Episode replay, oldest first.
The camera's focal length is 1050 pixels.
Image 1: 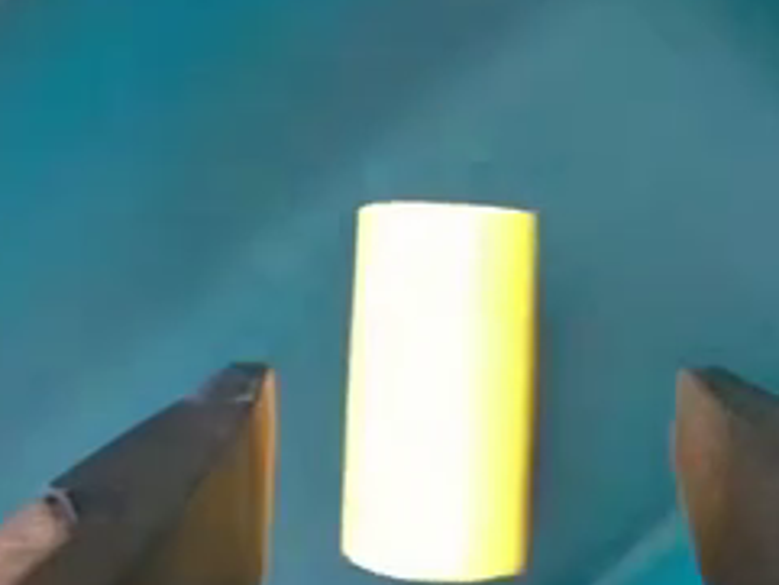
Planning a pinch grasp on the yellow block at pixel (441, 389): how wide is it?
1.4in.
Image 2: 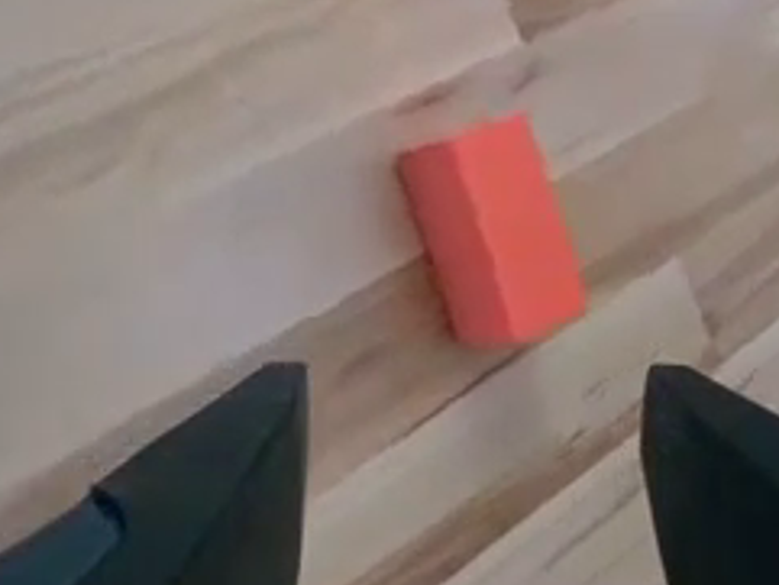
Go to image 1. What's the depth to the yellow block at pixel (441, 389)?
7.3in.
